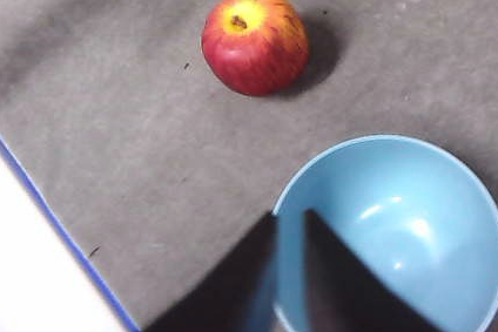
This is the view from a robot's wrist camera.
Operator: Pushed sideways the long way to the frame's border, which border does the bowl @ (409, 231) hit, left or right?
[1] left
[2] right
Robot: 1
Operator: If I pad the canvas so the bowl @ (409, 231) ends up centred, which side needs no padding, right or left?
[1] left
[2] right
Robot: 1
